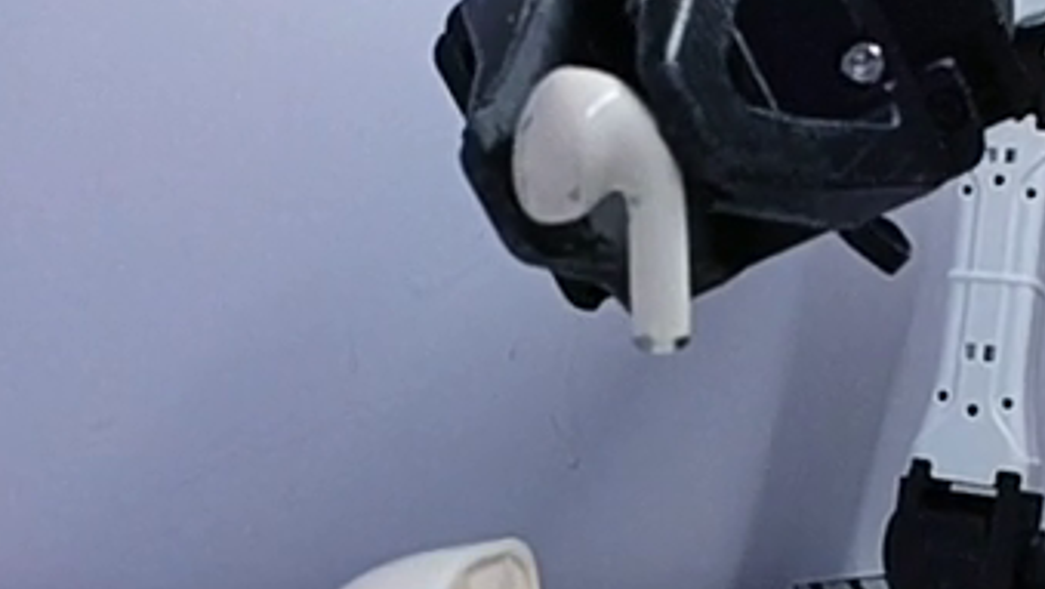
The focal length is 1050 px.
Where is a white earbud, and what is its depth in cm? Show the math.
Position in the image: (587, 137)
Edges: (532, 96), (689, 278)
Apparent size = √((689 - 532)² + (278 - 96)²) = 240 px
Actual size ≈ 2.5 cm
Distance = focal length × actual size / apparent size = 1050 × 2.5 / 240 = 10.9 cm
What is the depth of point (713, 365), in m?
0.73
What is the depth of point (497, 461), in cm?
72.4
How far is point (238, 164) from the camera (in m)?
0.66
